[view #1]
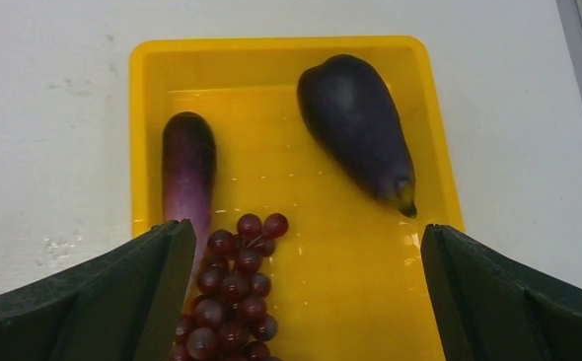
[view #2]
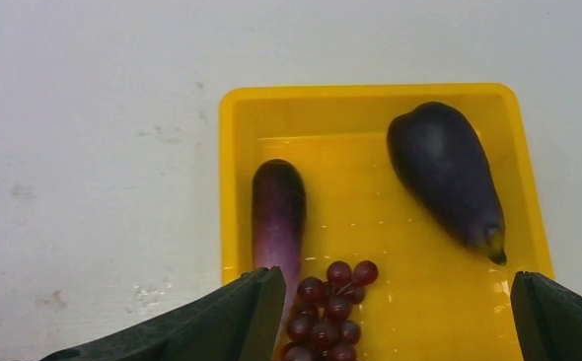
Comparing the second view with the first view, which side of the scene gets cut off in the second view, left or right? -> right
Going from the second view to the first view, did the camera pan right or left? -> right
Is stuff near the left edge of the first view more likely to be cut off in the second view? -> no
